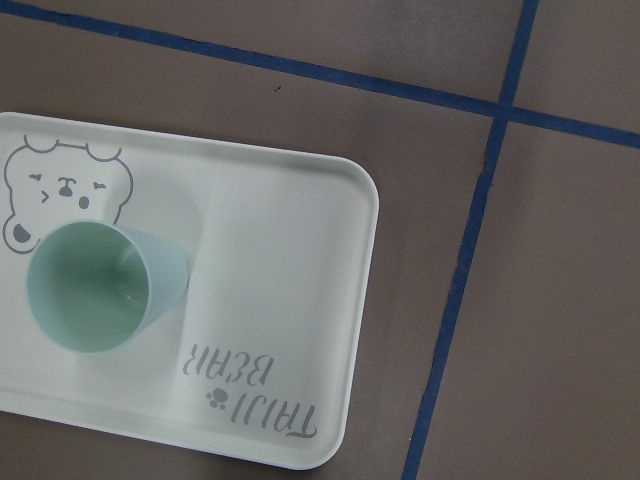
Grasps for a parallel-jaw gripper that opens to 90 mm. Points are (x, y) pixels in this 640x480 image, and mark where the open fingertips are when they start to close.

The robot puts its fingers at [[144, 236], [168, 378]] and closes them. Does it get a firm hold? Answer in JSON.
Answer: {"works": false, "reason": "finger_hits_object"}

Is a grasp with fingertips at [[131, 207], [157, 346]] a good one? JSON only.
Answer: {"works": true}

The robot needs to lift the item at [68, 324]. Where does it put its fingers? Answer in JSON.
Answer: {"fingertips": [[99, 212], [125, 352]]}

